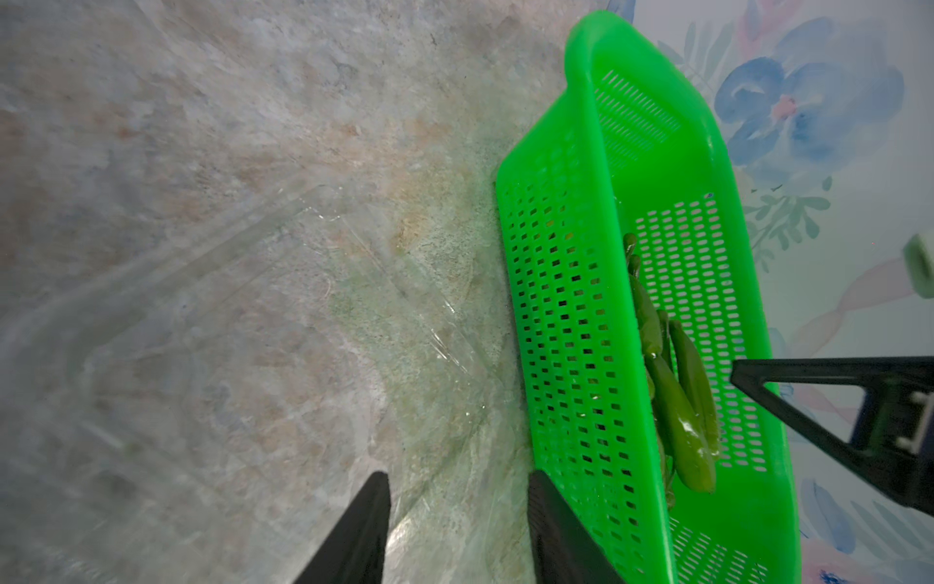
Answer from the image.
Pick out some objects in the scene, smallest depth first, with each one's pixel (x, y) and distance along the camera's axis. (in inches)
1. green pepper: [694, 461], 8.5 in
2. green pepper: [646, 315], 9.4 in
3. green pepper: [694, 380], 9.5 in
4. green plastic basket: [630, 144], 11.5 in

